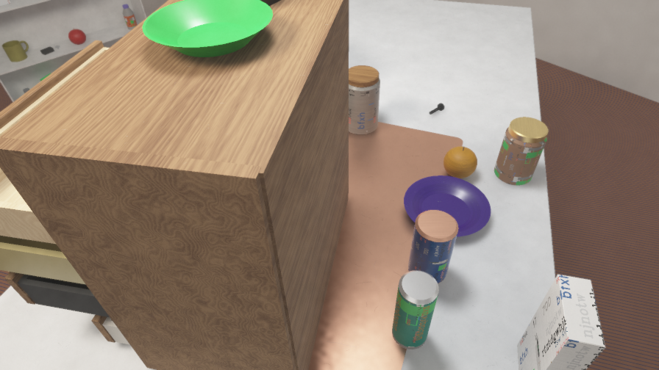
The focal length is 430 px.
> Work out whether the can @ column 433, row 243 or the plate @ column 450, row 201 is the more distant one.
plate
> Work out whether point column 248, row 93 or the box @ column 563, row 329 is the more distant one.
box @ column 563, row 329
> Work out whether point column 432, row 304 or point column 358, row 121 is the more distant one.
point column 358, row 121
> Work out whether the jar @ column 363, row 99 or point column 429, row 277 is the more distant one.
jar @ column 363, row 99
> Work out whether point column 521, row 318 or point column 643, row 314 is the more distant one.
point column 643, row 314
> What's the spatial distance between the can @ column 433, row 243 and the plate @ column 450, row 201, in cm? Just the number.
23.7
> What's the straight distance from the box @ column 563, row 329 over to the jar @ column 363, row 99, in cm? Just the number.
62.6
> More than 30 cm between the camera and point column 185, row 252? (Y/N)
Y
